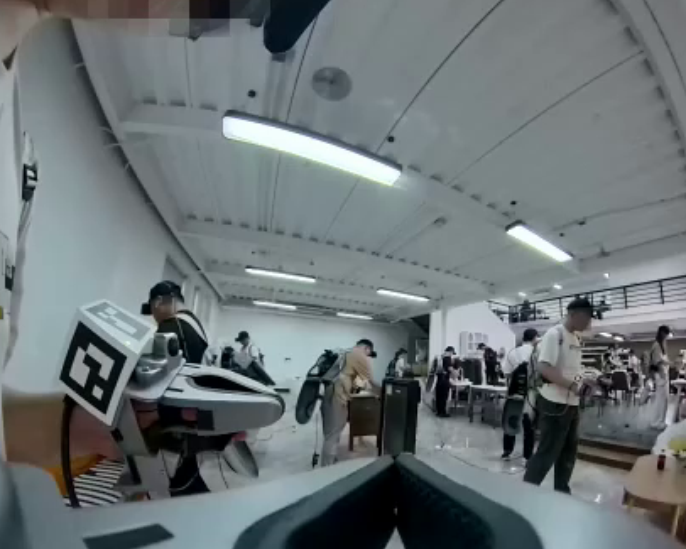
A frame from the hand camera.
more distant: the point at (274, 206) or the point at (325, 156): The point at (274, 206).
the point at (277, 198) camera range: 9.7 ft.
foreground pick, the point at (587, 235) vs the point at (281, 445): The point at (587, 235).
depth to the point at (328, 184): 8.7 ft.
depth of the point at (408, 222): 10.1 ft.
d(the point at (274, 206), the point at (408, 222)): 5.3 ft.
